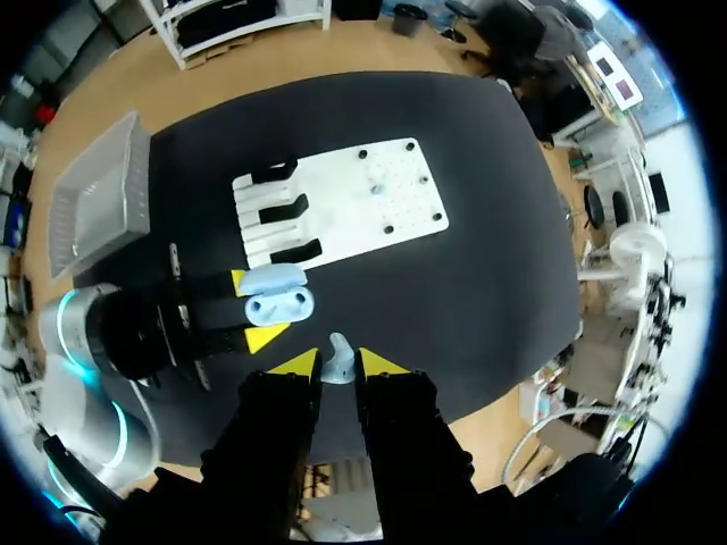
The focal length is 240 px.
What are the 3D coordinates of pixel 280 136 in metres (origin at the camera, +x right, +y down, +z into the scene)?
(-0.107, -0.203, 0.331)

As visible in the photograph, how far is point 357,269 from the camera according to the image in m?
0.33

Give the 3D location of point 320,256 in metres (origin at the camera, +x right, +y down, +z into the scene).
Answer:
(-0.036, -0.012, 0.323)

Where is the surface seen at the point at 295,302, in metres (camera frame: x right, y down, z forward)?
(-0.037, 0.027, 0.167)

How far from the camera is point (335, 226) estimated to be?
0.33 meters

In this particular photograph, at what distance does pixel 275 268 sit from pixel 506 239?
1.275ft

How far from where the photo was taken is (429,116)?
0.36 meters

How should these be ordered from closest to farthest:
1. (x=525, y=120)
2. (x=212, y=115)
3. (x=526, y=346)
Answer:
(x=212, y=115) < (x=526, y=346) < (x=525, y=120)

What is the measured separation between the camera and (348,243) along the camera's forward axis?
1.074ft

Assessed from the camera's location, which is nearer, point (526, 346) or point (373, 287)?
point (373, 287)

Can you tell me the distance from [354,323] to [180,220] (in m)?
0.31

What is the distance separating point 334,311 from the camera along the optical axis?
327mm

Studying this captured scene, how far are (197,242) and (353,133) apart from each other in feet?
0.97

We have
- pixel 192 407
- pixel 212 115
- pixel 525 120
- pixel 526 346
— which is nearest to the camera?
pixel 192 407

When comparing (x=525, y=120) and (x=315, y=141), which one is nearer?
(x=315, y=141)

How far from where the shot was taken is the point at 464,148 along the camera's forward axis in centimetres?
36.0

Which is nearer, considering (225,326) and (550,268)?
(225,326)

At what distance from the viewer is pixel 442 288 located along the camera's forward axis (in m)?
0.34

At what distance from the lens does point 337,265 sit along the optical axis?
1.082 feet

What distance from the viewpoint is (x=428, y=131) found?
1.165ft

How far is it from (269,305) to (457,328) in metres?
0.30

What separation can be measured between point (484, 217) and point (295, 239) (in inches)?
12.11

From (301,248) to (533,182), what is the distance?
48.4 centimetres
